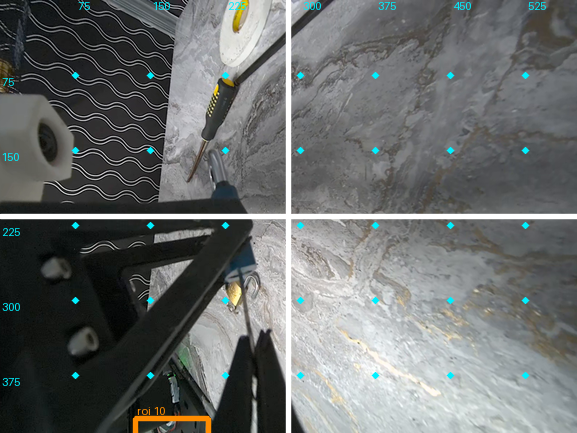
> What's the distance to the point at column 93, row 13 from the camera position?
I'd estimate 51.1 cm.
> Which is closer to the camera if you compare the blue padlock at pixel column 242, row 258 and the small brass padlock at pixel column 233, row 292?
It looks like the blue padlock is nearer.
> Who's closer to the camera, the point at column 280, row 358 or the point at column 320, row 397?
Should be the point at column 320, row 397.
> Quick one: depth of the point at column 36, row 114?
It's 9.3 cm away.
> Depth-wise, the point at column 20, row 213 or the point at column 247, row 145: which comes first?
The point at column 20, row 213, by the look of it.
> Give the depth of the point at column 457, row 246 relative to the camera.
It's roughly 15.2 cm from the lens.
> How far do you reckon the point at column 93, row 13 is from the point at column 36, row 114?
The distance is about 68.8 cm.
